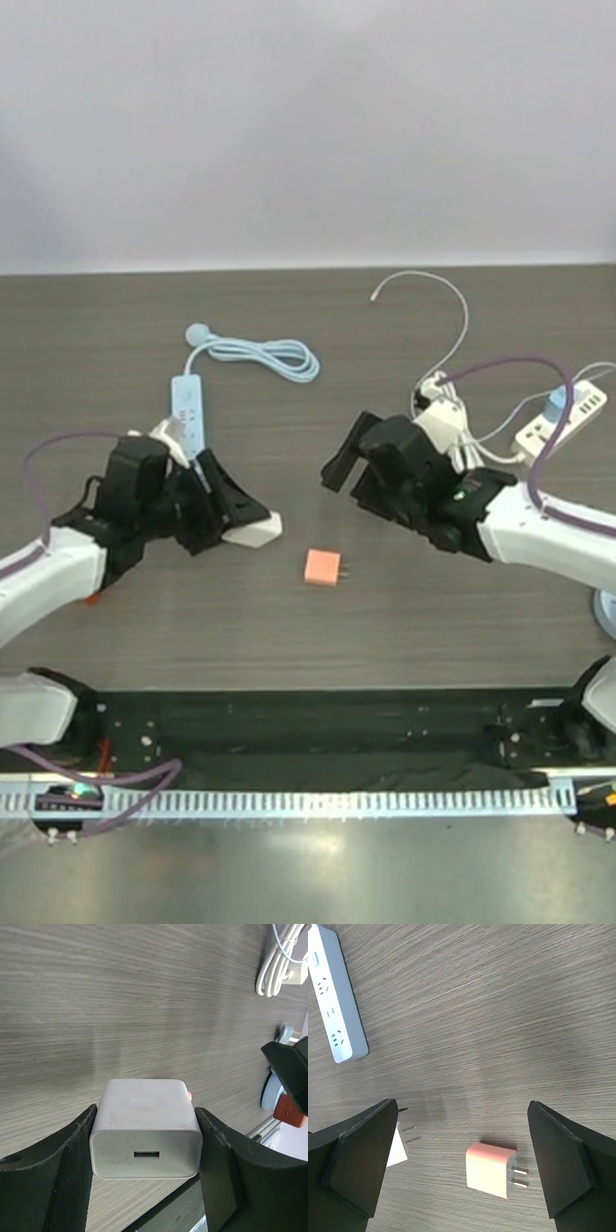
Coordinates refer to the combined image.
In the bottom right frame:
The axial distance from the jaws to the power strip seen at x=334, y=1003 is 19.0 cm.
Taken left-right from the claw, the pink plug seen at x=491, y=1169 is located 2.5 cm right.
Measured sideways from the fingers, the position of the power strip seen at x=334, y=1003 is 16.5 cm left.
